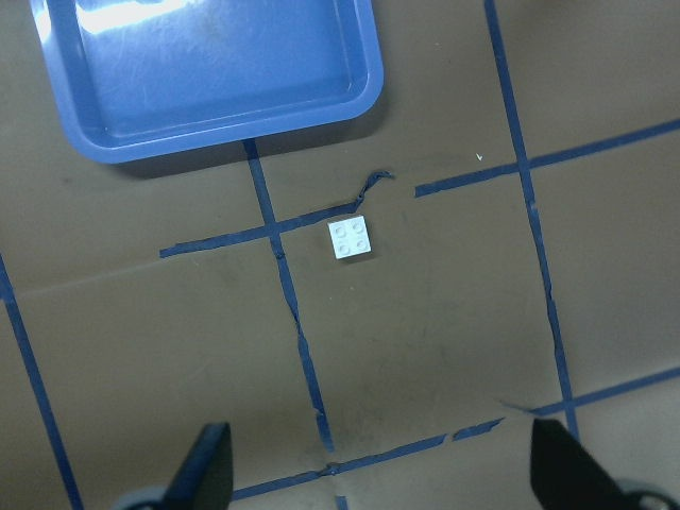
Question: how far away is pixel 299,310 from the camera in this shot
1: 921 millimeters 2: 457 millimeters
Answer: 2

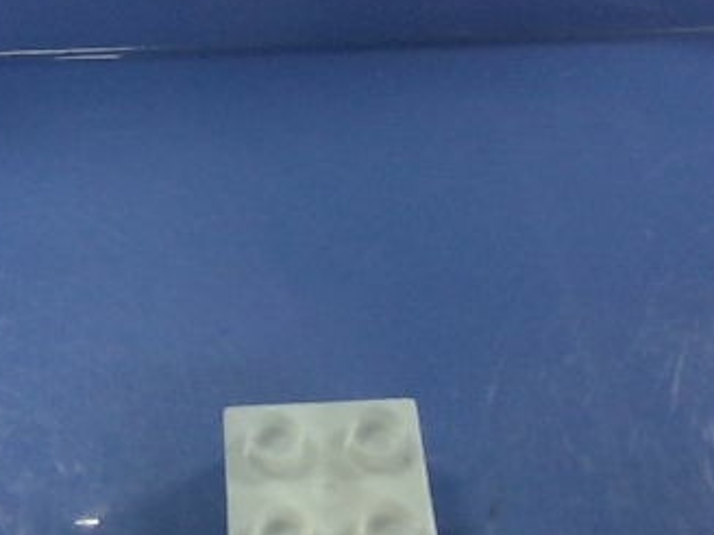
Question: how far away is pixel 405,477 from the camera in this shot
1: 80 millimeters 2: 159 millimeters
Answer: 2

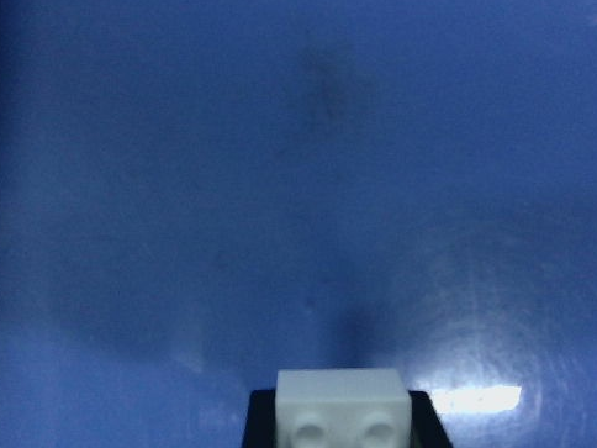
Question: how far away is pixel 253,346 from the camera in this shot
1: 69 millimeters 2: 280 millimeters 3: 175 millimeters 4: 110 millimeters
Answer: 3

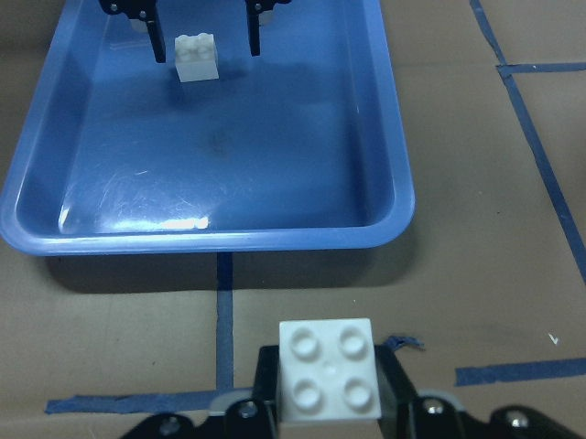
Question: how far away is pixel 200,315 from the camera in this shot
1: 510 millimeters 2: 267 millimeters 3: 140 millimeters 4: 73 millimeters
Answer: 2

